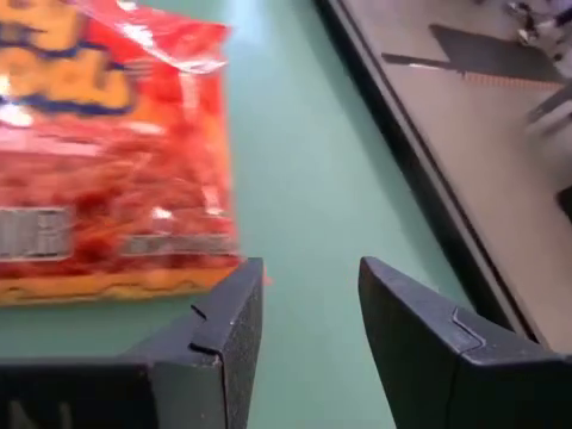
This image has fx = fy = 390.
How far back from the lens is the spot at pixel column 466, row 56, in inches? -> 99.1 inches
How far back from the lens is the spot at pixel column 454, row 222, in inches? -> 8.2 inches
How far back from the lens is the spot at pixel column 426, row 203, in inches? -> 8.7 inches
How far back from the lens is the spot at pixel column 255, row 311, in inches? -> 3.4 inches
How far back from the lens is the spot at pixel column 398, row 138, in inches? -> 9.2 inches
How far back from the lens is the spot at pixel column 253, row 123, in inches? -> 7.9 inches
